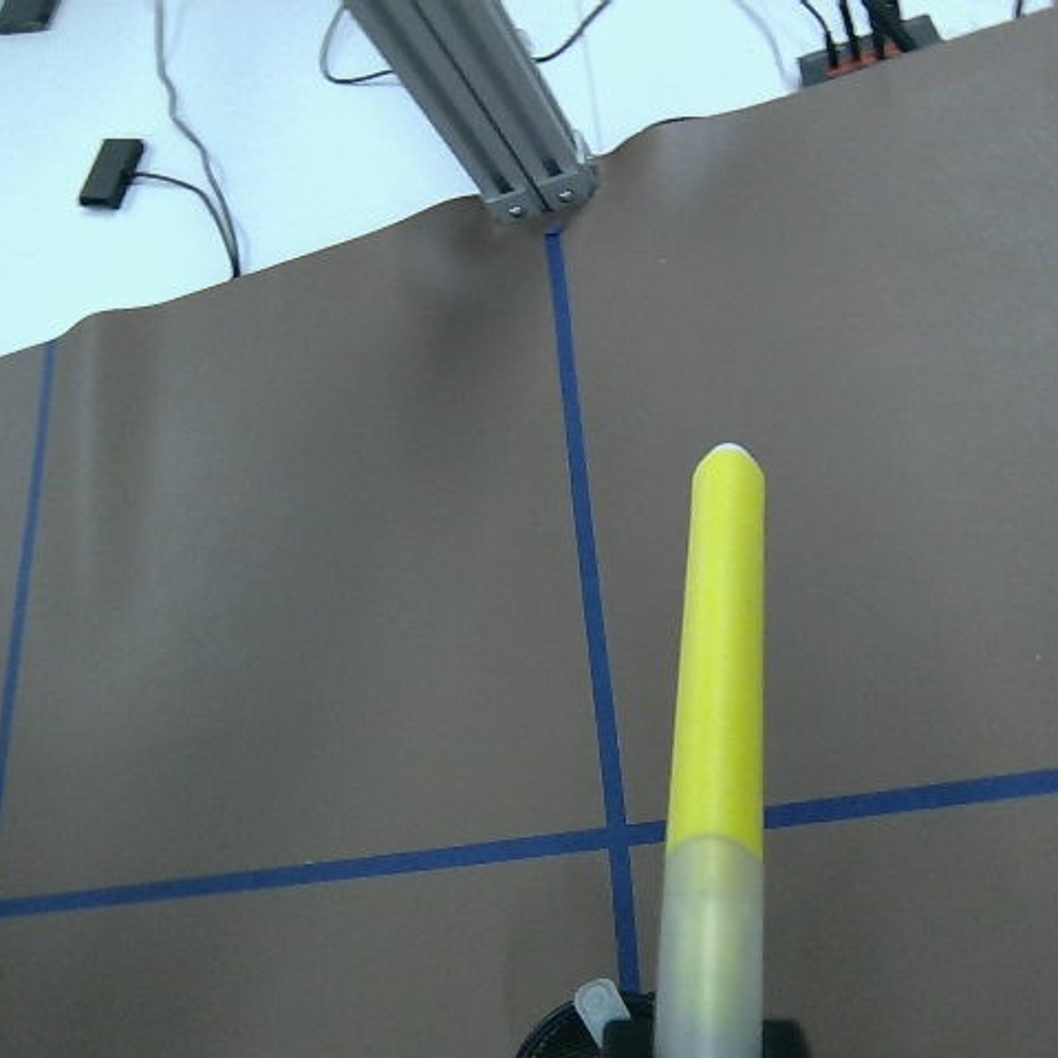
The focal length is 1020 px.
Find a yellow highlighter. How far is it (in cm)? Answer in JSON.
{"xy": [713, 887], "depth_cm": 14.6}
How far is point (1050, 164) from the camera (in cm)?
52.7
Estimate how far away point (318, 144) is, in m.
0.88
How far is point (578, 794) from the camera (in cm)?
50.0
